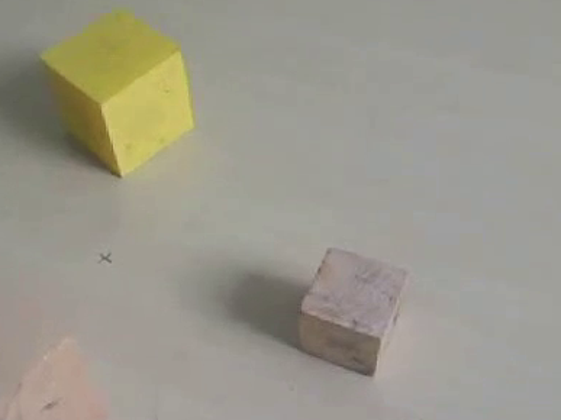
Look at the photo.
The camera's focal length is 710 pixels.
Q1. Is less or more of the yellow cube at 119,78 found on the photo's left half than on its right half?
A1. more

Q2. Bucketing x into two bins where bin 0 is the right half, which does the yellow cube at 119,78 fall in, column 0 or column 1?
A2. column 1

Q3. Printing this photo line by line beginning at the top, would the smallest cube at 351,303 start printing earlier than the yellow cube at 119,78?
A3. no

